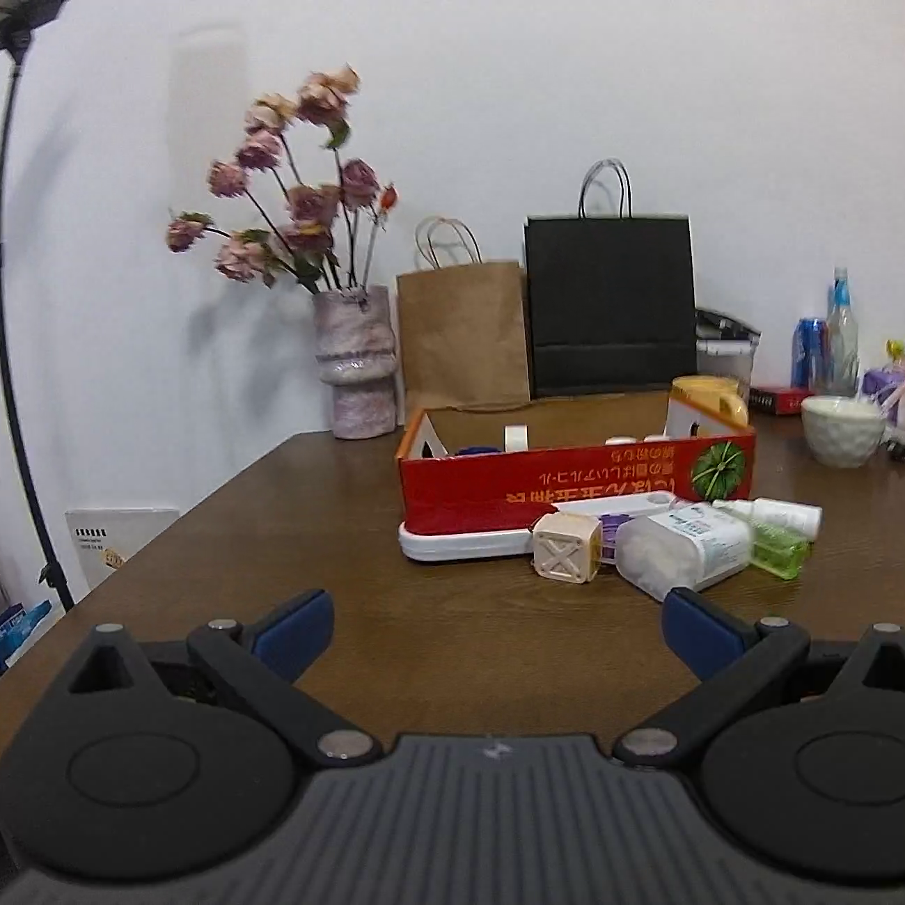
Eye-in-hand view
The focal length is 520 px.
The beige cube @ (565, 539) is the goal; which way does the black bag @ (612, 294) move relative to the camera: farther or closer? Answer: Closer.
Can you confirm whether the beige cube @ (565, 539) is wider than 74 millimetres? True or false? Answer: False.
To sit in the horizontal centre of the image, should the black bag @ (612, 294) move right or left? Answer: Left.
